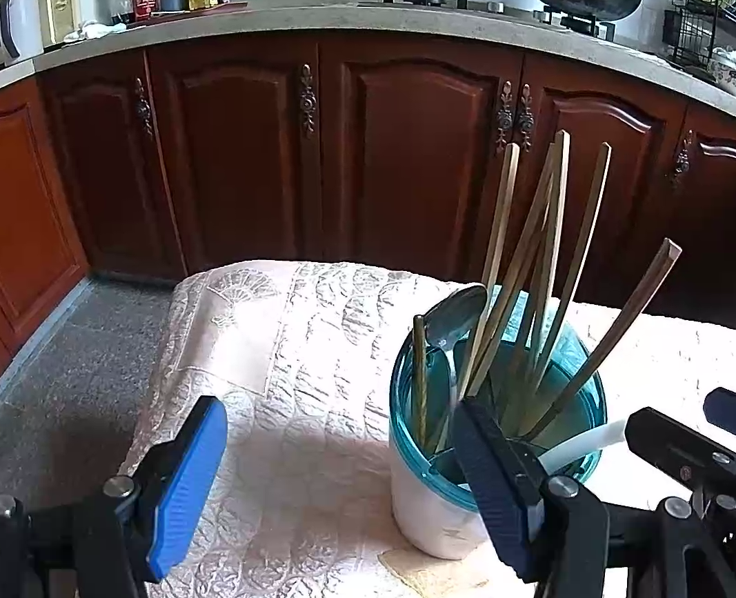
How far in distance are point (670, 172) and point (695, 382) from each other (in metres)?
0.674

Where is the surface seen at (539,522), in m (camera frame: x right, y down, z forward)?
(0.036, 0.045, 0.072)

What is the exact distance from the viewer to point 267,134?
2.785 feet

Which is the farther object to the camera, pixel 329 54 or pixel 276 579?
pixel 329 54

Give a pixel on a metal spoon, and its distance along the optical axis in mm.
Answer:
(450,316), 227 mm

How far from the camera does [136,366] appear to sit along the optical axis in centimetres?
98.9

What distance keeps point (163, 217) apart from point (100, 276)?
1.423ft

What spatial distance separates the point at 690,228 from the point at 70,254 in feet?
5.712

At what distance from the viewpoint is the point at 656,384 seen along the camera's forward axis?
327 mm

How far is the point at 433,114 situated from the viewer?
30.76 inches

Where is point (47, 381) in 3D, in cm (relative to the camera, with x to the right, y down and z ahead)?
(-87.5, 23.1, 90.7)

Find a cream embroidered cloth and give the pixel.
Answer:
(296,346)

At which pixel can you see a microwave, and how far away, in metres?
[61, 3], 0.765 metres

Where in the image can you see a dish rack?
(735, 28)

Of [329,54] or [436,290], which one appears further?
[329,54]

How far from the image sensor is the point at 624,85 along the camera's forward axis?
664mm

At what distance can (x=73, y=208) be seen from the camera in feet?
3.365

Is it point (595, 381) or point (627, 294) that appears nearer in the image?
point (595, 381)

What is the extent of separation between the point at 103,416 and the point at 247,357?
799 millimetres

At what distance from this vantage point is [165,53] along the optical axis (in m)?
0.731

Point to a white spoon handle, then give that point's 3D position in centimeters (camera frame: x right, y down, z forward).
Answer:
(587, 445), at (10.6, 7.0, 17.5)

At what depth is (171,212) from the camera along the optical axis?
3.281 ft
